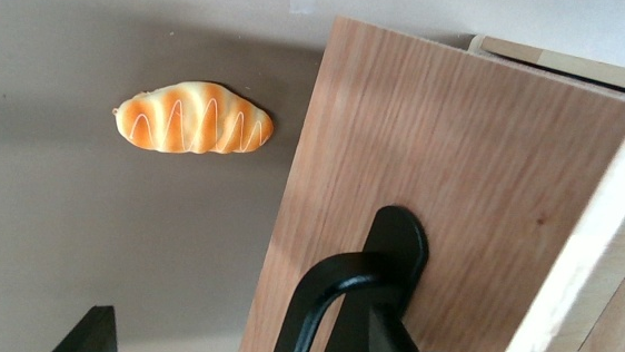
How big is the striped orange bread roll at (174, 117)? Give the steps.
Real size ≈ 13.0 cm
Edges: (116, 117), (268, 117)
Size in pixels = 268 - 116 = 152 px
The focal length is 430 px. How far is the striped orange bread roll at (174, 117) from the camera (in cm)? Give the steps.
Depth = focal length · real size / size in pixels = 430 · 13.0 / 152 = 36.8 cm
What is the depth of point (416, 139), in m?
0.160
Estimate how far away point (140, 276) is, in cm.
43.9
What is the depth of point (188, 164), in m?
0.407
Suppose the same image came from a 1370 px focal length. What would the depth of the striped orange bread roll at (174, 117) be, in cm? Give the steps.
Depth = focal length · real size / size in pixels = 1370 · 13.0 / 152 = 117.2 cm
